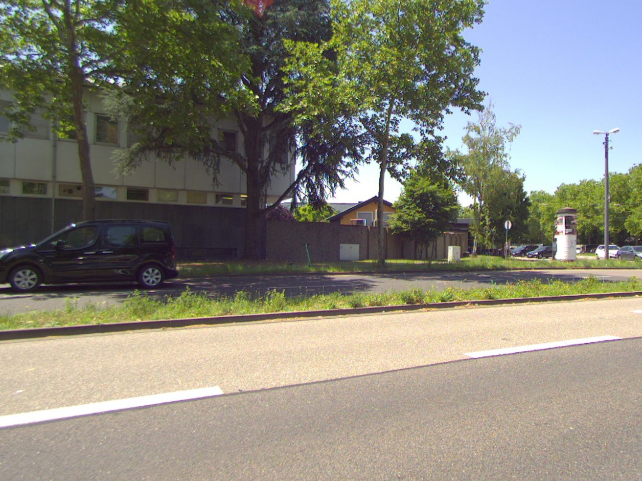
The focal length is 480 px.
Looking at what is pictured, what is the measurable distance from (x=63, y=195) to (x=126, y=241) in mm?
14301

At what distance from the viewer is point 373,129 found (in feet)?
68.5

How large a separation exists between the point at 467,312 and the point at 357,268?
34.1 ft

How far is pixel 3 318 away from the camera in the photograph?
7.47 m

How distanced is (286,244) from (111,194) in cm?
984

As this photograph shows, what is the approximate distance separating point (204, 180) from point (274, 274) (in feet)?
40.0

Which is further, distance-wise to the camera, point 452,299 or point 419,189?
point 419,189

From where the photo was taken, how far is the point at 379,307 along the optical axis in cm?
950

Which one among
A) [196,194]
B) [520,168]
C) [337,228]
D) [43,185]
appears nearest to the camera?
[43,185]

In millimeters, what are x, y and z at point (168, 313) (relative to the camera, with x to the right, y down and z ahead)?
(-2457, 1132, 8116)

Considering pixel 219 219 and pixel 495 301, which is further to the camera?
pixel 219 219

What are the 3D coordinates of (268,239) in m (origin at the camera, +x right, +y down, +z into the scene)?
(-3.08, -0.09, 29.33)

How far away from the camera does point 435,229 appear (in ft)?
119

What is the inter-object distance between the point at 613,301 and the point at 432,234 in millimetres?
23670

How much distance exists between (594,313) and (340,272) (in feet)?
35.2

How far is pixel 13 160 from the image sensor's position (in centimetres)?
2365

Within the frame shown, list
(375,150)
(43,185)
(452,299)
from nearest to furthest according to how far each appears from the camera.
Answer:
(452,299) < (375,150) < (43,185)

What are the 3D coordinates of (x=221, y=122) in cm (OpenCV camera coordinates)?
(-551, -639, 2758)

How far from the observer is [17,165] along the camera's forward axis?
77.8 ft

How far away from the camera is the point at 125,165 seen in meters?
22.3

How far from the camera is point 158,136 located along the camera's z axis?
22.9m

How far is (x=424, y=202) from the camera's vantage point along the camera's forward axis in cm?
3462

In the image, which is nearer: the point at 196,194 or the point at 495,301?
the point at 495,301
